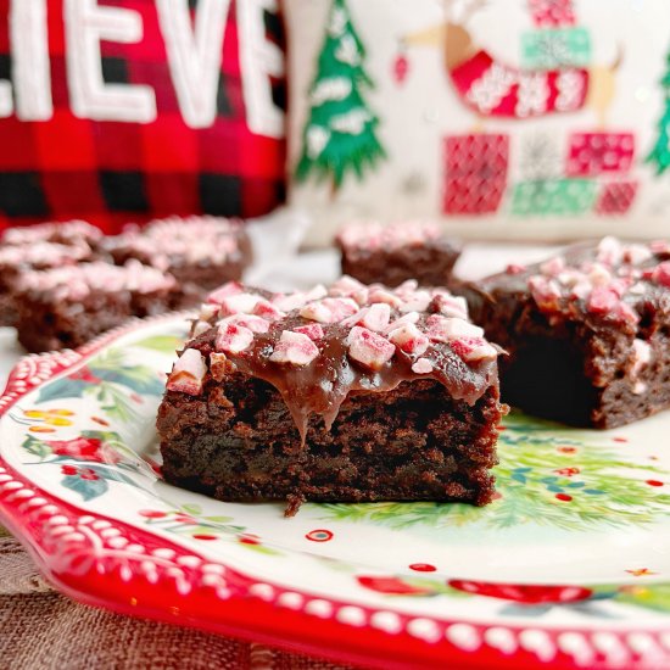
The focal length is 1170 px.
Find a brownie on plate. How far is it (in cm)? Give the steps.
Location: (333, 397)
Edge pixels: (162, 402), (496, 395)
Span in pixels = √((496 - 162)² + (402 - 395)²) = 334 px
True span ≈ 5.2 cm
Distance = focal length × true span / span in pixels = 1170 × 5.2 / 334 = 18.2 cm
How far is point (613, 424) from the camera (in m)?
0.217
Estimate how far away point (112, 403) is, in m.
0.205
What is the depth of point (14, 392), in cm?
19.8
